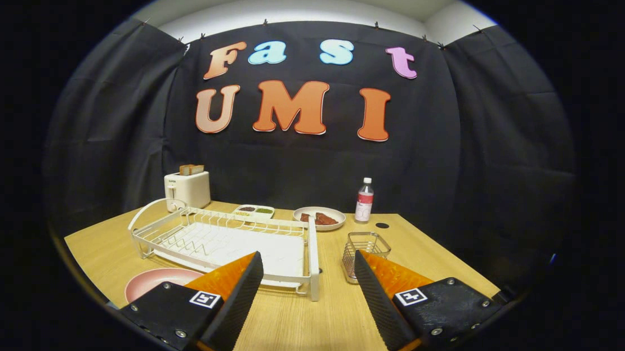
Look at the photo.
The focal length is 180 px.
The z-distance from the camera to the white toaster near (187, 188) is 54.2cm.
The z-distance from the camera to the white dish rack near (223, 242) is 41.0cm.
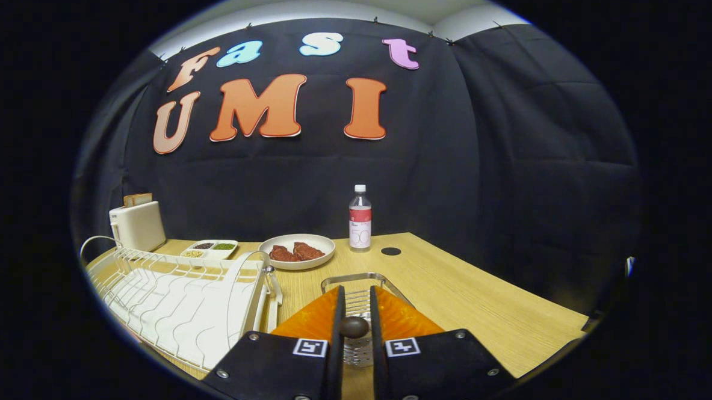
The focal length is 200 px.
The z-distance from the camera to the wooden table near (464, 296) is 24.8cm.
The z-distance from the camera to the orange plate near (310, 323) is 8.8cm.
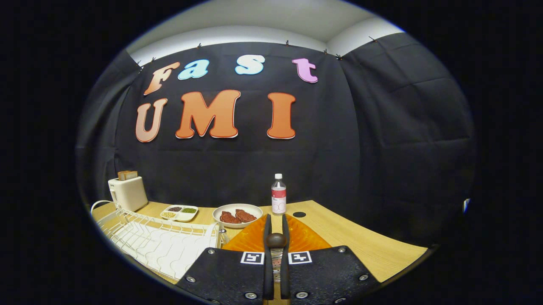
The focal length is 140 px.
The z-distance from the camera to the worktop near (360, 237) is 27.3cm.
The z-distance from the camera to the dark spoon near (275, 240) is 8.3cm.
